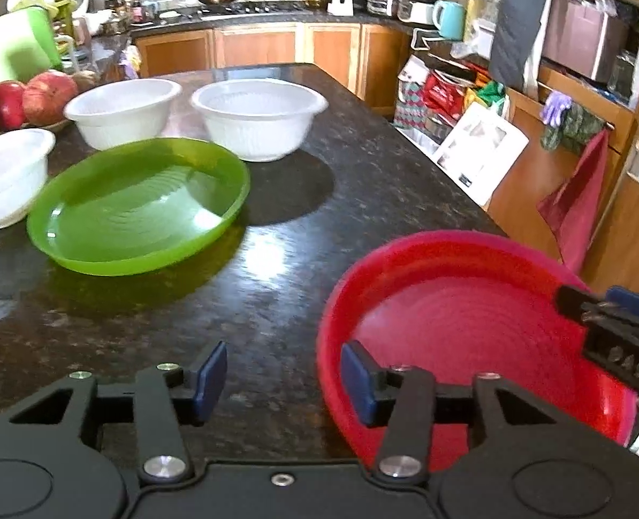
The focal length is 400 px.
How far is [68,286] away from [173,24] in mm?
2563

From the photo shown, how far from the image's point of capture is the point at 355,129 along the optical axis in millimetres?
466

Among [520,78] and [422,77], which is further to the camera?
[422,77]

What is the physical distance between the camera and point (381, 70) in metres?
2.799

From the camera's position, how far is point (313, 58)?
102.29 inches

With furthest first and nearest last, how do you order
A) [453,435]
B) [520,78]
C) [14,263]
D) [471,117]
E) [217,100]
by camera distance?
[471,117] → [520,78] → [217,100] → [14,263] → [453,435]

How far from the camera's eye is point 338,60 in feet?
8.726

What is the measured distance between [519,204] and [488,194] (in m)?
0.187

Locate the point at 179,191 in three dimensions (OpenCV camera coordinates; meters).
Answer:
(-0.126, -0.062, 0.340)

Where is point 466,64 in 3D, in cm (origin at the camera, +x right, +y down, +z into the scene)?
(78.9, -101.1, 181.6)

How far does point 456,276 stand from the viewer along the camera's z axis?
27.3 cm

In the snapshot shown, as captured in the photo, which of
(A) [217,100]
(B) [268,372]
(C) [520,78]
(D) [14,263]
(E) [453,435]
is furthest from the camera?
(C) [520,78]

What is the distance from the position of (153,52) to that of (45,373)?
2635 millimetres

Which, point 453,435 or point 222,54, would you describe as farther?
point 222,54

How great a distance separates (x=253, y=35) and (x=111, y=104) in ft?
7.718

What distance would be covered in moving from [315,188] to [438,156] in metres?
1.480

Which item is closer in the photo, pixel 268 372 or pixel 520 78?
pixel 268 372

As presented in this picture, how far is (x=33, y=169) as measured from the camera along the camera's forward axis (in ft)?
0.914

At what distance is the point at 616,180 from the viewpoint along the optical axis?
3.732ft

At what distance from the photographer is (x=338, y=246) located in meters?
0.298

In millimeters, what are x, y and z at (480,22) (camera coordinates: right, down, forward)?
(840, -1187, 1643)

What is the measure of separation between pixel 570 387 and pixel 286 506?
23.2 centimetres

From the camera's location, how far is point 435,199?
1.174ft
